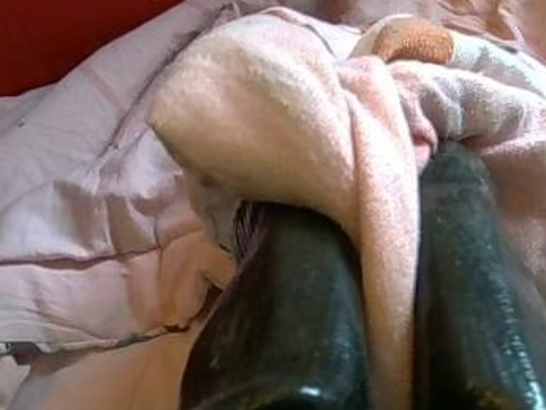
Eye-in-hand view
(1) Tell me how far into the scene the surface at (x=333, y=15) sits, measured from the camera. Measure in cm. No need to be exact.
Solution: 56
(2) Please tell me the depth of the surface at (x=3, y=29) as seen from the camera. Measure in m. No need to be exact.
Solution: 0.47
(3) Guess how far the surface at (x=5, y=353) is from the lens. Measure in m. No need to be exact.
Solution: 0.35
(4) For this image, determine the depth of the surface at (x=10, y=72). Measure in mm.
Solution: 496
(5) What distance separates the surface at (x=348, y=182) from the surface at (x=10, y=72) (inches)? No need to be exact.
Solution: 19
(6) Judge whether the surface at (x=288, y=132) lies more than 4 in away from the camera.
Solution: No.
